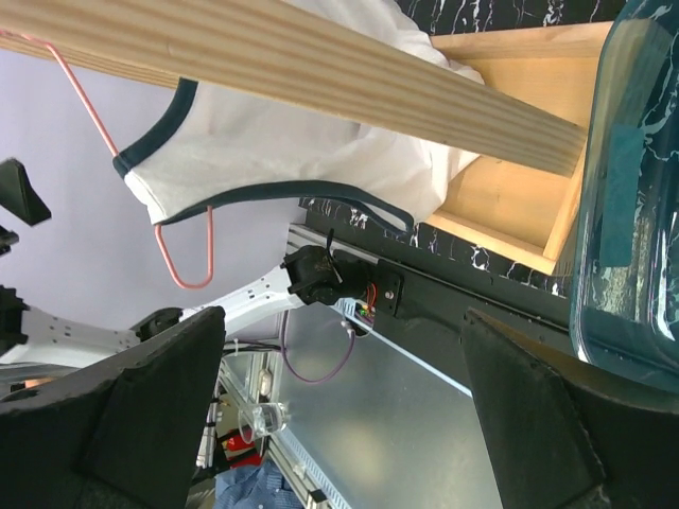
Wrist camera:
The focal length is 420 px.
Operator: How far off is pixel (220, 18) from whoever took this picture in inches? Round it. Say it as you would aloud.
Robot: Eight inches.
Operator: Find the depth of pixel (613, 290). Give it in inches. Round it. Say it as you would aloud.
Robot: Sixteen inches.
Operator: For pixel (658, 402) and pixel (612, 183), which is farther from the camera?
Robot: Pixel (612, 183).
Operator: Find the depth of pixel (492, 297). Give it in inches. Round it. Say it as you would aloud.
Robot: Twenty-one inches.
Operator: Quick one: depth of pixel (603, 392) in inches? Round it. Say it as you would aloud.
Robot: Three inches.
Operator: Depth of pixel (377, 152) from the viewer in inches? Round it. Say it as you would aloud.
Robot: Twenty inches.
